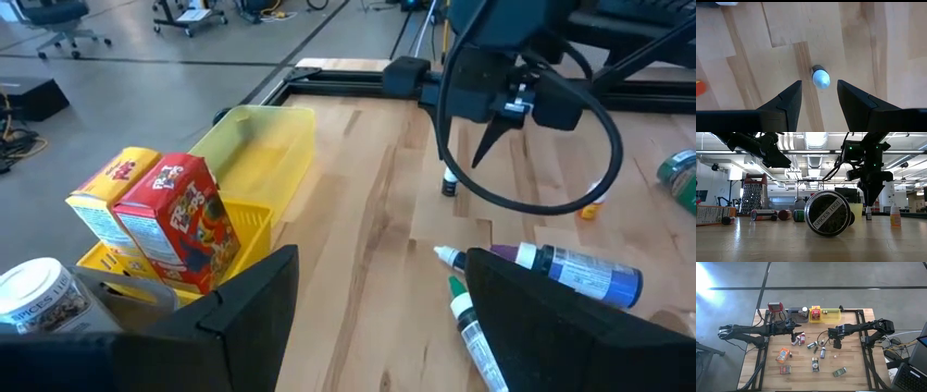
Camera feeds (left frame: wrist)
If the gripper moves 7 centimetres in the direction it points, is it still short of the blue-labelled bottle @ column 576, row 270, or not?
Yes.

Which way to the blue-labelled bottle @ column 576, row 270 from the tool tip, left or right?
Right.

